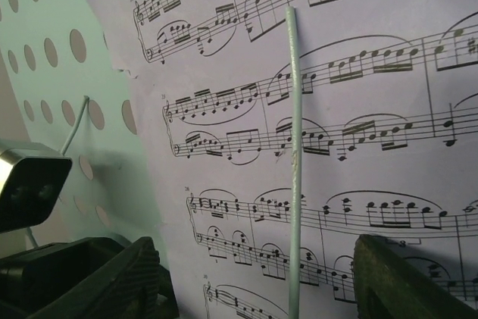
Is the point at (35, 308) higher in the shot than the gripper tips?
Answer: no
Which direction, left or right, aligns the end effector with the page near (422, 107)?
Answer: right
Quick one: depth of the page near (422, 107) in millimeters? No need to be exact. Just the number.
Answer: 84
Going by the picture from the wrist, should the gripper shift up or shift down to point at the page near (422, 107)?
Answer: up
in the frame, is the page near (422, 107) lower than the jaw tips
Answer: no
